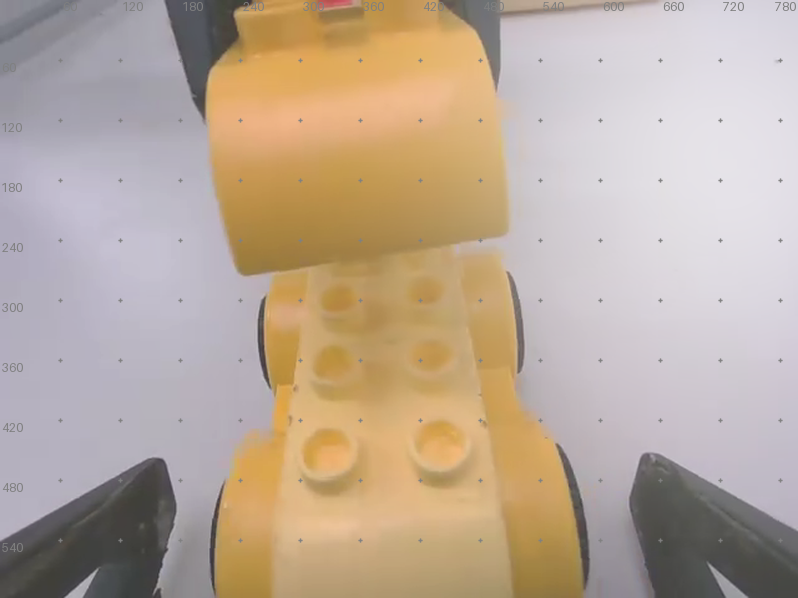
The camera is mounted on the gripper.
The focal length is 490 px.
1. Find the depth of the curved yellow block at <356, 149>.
5.4 centimeters or so.
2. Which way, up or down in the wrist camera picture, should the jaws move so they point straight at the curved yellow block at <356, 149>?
Go up to aim at the curved yellow block at <356, 149>.
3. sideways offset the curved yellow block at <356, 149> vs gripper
About 0.6 centimeters to the left, I think.
